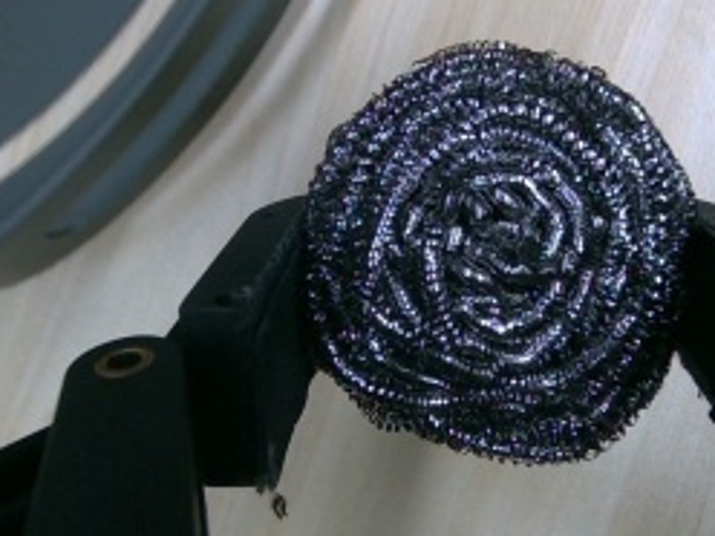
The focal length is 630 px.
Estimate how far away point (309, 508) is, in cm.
17.0
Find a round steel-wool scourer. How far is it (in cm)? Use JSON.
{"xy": [500, 200], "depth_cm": 8.4}
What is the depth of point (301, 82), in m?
0.170
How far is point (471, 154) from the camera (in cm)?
8.4
